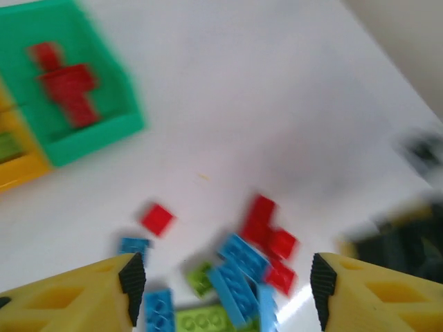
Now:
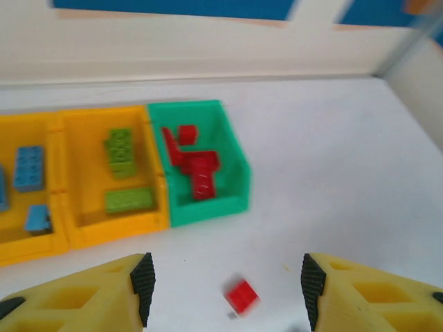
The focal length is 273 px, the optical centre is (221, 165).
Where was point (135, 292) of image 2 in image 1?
on the gripper
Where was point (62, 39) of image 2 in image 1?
out of view
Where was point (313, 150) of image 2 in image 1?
[216, 41]
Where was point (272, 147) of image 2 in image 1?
[166, 47]
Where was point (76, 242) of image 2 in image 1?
out of view
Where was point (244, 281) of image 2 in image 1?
[157, 206]
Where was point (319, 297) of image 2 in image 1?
on the gripper
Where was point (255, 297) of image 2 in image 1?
[171, 217]
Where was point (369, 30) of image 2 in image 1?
out of view
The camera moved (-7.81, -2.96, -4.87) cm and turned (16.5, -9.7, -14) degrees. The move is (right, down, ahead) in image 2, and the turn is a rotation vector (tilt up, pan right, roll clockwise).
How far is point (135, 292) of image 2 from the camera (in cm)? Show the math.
Match in image 1: it moves with the camera, so can't triangulate
Depth by eye ≈ 7.8 cm
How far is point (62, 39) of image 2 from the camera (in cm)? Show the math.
Match in image 1: out of view, so can't triangulate
Depth by eye ≈ 44.1 cm
